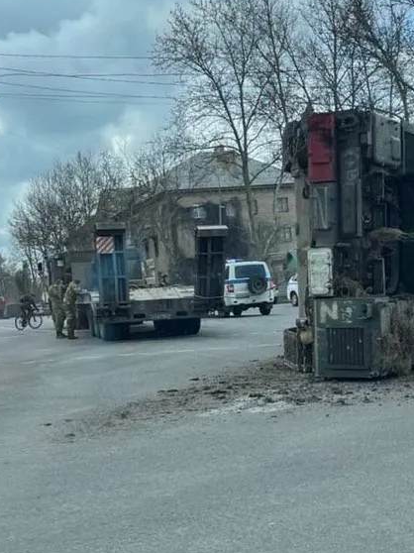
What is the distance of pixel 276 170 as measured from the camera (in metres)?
64.2

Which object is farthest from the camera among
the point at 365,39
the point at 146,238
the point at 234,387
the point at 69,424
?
the point at 146,238

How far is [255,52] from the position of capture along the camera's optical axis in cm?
4236

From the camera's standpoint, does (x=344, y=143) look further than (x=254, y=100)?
No

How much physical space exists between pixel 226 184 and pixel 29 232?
16.5m

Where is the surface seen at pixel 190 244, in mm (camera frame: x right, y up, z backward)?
(-969, 1905, -55491)

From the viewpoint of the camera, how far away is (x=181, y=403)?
1027 centimetres

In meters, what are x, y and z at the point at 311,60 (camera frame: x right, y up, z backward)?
(3.60, 7.42, -32.44)

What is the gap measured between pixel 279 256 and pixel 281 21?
105 ft

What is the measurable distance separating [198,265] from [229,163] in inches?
1132

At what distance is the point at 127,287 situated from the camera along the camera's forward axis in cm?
2113

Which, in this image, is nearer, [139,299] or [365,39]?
[139,299]

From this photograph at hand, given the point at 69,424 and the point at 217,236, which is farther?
the point at 217,236

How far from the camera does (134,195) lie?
184 ft

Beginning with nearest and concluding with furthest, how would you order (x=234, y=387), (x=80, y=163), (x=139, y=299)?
(x=234, y=387) → (x=139, y=299) → (x=80, y=163)

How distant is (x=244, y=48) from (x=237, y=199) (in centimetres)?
2996

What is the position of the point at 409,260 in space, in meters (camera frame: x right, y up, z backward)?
(2.46, 0.20, -11.43)

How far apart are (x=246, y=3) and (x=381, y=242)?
32497 millimetres

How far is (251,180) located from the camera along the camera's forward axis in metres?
49.8

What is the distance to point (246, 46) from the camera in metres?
43.0

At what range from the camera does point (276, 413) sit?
9205mm

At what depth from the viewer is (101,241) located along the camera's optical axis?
20856 mm

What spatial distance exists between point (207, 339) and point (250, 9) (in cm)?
2409
